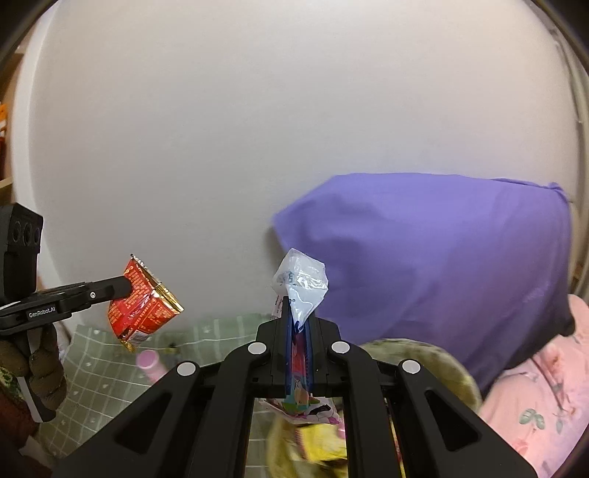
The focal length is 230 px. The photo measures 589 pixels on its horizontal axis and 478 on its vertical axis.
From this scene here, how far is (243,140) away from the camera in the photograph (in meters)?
0.297

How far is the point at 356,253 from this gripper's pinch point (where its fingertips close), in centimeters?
18.2

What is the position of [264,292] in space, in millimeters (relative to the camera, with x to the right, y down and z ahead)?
(-57, 84, 405)

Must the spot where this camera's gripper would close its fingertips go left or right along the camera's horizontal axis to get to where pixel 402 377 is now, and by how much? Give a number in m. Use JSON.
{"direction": "right", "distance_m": 0.033}

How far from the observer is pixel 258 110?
28.1 cm

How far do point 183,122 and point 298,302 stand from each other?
31.9 cm

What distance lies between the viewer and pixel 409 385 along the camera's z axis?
5.2cm

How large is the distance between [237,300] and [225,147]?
26.8 centimetres

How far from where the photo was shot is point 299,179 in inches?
13.04

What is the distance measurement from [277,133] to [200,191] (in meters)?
0.144

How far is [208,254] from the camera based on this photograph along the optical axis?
36.2 cm

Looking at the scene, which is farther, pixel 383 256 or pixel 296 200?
pixel 296 200

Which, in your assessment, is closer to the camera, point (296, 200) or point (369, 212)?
point (369, 212)

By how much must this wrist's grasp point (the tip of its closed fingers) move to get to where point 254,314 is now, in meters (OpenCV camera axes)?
(-0.075, 0.084, 0.257)

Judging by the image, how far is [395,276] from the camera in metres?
0.274

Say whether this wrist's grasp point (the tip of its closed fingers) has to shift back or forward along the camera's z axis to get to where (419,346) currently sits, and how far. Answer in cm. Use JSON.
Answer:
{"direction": "forward", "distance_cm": 9.1}

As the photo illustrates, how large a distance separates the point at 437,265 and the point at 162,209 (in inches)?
16.50

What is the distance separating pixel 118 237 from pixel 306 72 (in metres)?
0.423

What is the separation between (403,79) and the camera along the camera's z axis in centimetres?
27.4

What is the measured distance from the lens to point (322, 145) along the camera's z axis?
0.314m

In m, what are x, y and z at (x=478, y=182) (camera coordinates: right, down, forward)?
(0.358, -0.125, 0.325)

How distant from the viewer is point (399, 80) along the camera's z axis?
0.905 feet

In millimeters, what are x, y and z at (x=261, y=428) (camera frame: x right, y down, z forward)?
(-46, 248, 232)

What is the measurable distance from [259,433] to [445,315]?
0.316 metres

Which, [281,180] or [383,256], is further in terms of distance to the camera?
[281,180]
